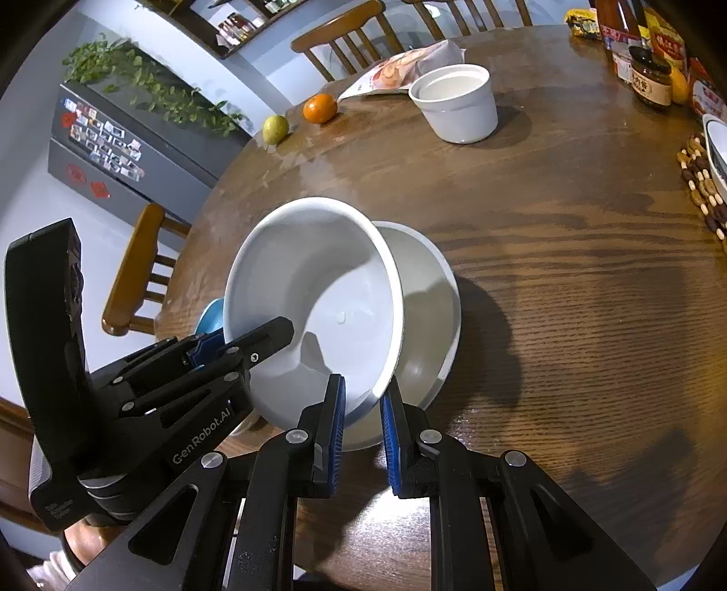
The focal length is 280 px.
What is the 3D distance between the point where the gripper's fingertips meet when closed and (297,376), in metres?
0.059

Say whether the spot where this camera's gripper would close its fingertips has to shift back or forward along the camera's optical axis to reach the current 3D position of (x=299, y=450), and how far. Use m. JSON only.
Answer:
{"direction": "back", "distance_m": 0.057}

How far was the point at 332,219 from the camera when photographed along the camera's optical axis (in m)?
0.135

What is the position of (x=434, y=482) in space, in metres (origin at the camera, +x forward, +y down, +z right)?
(0.064, 0.046, 0.020)

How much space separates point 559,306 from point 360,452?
0.556 ft

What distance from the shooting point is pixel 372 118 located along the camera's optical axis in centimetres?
34.0

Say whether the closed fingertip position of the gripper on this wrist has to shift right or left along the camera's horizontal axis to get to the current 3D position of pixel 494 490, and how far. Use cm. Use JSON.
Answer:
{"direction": "right", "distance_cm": 3.7}

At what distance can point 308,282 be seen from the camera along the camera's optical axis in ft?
0.576

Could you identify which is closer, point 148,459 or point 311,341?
point 148,459

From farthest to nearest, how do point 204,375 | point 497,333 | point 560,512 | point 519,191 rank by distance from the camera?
point 519,191 → point 497,333 → point 204,375 → point 560,512

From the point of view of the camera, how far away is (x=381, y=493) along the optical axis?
164 millimetres

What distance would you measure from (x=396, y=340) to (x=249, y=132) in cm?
167.4

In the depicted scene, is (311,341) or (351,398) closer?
(351,398)

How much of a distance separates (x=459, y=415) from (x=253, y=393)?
12.7cm

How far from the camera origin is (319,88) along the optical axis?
1.151 m

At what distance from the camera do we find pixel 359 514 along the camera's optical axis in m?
0.164

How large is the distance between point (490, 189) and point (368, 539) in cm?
29.0

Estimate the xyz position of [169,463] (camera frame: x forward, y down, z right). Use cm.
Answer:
(6.8, 5.2, -6.5)

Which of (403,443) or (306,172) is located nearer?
(403,443)

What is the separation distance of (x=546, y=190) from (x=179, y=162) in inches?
55.63

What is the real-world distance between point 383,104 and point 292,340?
0.381 m

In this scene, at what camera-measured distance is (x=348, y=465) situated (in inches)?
7.26

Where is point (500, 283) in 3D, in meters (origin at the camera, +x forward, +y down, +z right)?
(0.174, -0.019, 0.096)

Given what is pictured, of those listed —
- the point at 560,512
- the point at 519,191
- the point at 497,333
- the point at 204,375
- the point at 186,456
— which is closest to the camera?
the point at 560,512

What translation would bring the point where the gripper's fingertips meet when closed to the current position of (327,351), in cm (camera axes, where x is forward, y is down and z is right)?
(4.2, -1.2, -2.2)

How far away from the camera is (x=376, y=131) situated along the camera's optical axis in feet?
1.049

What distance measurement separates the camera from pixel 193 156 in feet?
3.377
